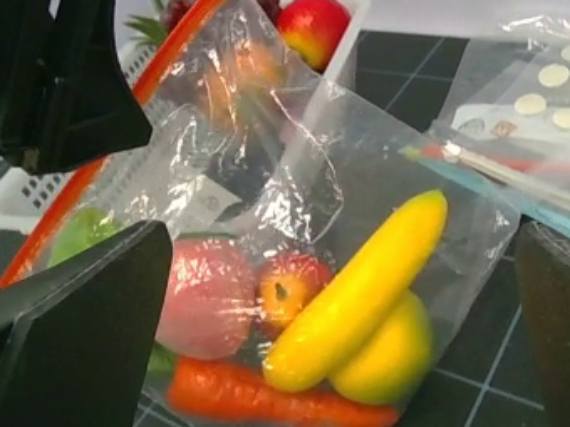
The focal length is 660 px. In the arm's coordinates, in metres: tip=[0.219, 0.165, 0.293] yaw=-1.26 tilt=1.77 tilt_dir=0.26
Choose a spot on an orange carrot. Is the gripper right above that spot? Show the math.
Orange carrot: pixel (257, 396)
Going straight down, the gripper lands: below the image
Gap right in the image ≈ -0.105 m
Gap up in the image ≈ 0.106 m
Image right, in the arm's axes = (cos(yaw), sin(yaw)) = (cos(-1.26), sin(-1.26)) = (0.306, -0.952)
Image up, in the arm's axes = (-sin(yaw), cos(yaw)) = (0.952, 0.306)
Move = gap right × image right + gap up × image up = -0.105 × (0.306, -0.952) + 0.106 × (0.952, 0.306) = (0.069, 0.132) m
Target = tip + move = (0.219, 0.165) + (0.069, 0.132) = (0.288, 0.297) m
Length of the move = √(0.069² + 0.132²) = 0.149 m
Lined up (within 0.02 m)? 0.149 ≥ 0.02, so no
